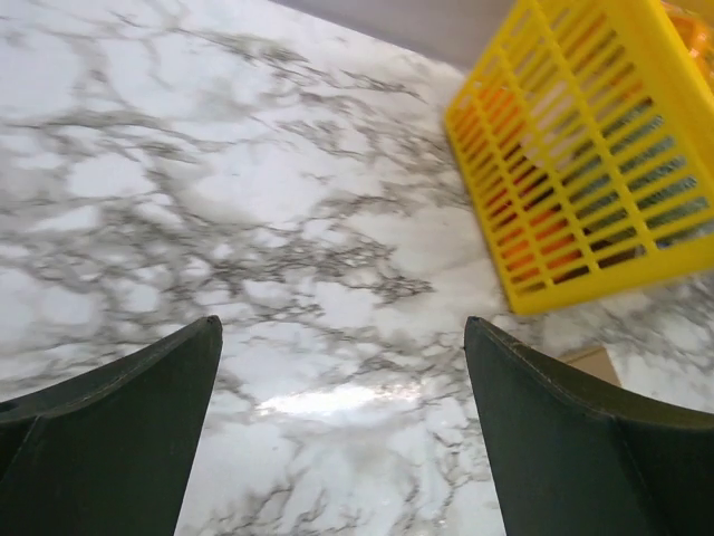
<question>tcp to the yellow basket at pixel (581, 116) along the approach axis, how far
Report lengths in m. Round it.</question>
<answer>0.24 meters</answer>
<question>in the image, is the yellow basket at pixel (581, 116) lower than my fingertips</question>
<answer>no</answer>
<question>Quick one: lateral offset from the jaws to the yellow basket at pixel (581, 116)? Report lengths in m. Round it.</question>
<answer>right 0.19 meters</answer>
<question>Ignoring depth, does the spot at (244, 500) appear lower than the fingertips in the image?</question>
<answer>yes</answer>
